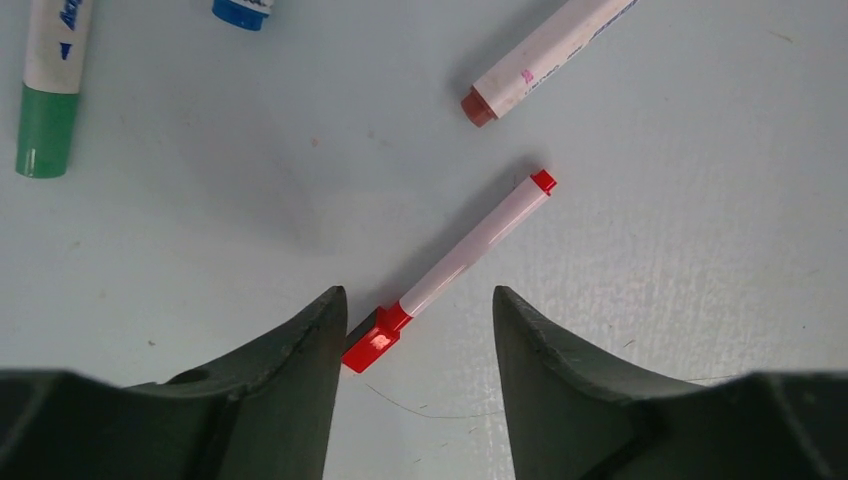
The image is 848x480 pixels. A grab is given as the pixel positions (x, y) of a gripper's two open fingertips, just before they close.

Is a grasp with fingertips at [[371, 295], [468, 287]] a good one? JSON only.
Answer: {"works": false, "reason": "slips"}

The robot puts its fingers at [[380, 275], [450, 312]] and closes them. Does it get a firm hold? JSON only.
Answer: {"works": true}

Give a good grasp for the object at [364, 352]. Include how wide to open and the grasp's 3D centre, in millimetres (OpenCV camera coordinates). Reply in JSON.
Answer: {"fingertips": [[375, 230], [496, 311]], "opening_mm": 59, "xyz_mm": [5, 12, 163]}

